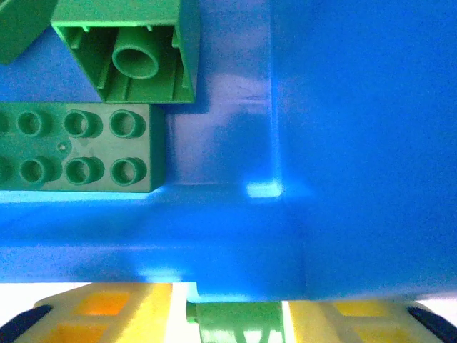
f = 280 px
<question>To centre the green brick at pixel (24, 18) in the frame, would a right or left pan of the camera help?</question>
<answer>left</answer>
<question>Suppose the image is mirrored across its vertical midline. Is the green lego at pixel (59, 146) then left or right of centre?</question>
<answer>right</answer>
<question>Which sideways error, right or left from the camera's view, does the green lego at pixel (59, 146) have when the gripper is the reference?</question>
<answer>left</answer>
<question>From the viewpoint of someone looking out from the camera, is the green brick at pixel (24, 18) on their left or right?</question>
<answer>left</answer>
